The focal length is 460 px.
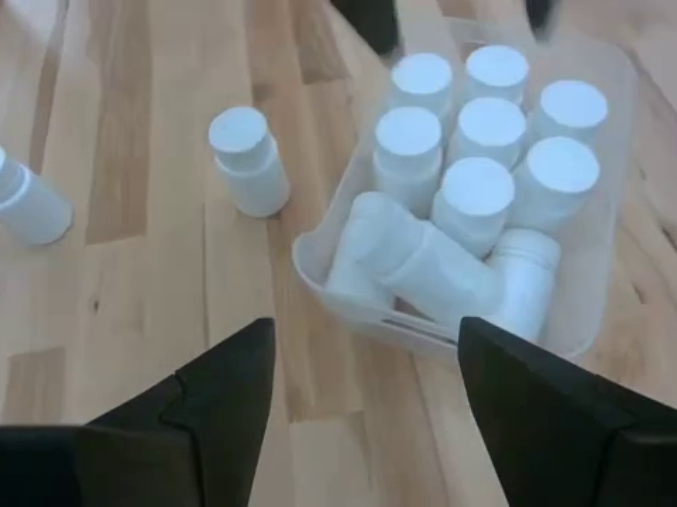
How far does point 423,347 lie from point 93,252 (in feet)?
0.78

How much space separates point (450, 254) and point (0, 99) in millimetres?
426

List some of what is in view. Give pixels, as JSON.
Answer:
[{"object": "clear basket", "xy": [605, 275]}]

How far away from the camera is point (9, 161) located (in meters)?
0.28

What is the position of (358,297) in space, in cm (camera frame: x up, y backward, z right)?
(-2.4, -25.1, 1.1)

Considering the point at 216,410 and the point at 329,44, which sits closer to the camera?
the point at 216,410

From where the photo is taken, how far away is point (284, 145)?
35.2 centimetres

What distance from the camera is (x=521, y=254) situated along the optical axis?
25.1 cm

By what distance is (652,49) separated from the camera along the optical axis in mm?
368

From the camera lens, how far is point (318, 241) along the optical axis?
302mm

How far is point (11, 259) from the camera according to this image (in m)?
0.32

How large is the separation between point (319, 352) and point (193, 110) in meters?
0.23

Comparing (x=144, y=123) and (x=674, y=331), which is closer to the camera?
(x=674, y=331)

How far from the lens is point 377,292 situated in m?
0.25

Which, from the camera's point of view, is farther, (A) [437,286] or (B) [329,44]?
(B) [329,44]

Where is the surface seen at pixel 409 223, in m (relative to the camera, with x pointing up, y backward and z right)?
(0.015, -0.226, 0.035)

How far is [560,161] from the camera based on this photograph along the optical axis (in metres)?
0.24

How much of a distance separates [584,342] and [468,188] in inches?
4.68
